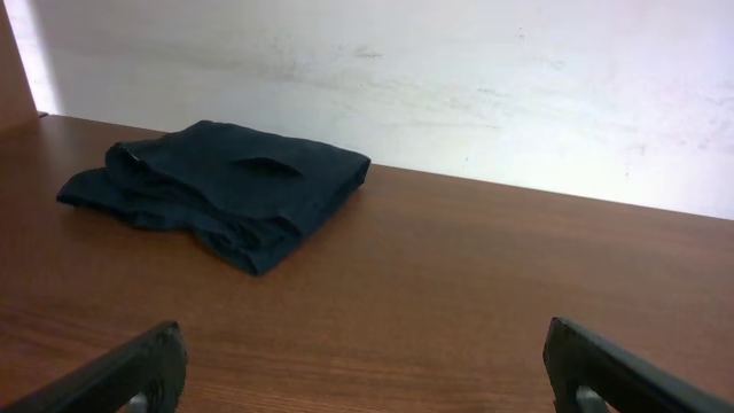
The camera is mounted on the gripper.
Do you think pixel [295, 233] or pixel [410, 87] is closer to the camera? Tell me briefly.
Pixel [295, 233], I think.
Do you think pixel [712, 271] or pixel [87, 53] is closer to the camera? Tell me briefly.
Pixel [712, 271], I think.
Do you think the wall located at [460, 93] or pixel [688, 336] is closer to the camera? Tell me briefly.
Pixel [688, 336], I think.
Could you work out the distance between the wall located at [460, 93] and pixel [87, 53]? No need to be exact. Tell me briefly.
58cm
In this image, is pixel [60, 259] over 10cm away from the camera? Write 1 for yes and 0 for no.
1
For this image, is pixel [473, 299] less than 60cm away from the camera? Write 1 for yes and 0 for no.
1
What's the distance between pixel [712, 271] and pixel [295, 233]? No need to be exact. Tell me briefly.
Around 53cm.
